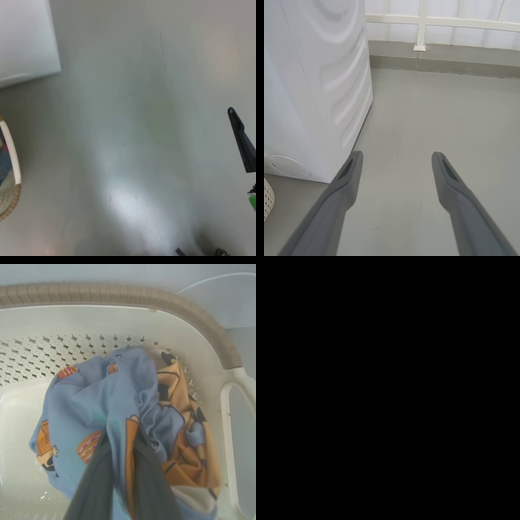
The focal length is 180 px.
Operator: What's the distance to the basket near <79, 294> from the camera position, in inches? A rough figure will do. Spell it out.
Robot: Five inches.
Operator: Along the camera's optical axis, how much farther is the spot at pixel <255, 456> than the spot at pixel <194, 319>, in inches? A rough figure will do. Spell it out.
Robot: Five inches.
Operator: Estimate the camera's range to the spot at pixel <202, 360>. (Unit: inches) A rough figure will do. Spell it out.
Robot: Five inches.
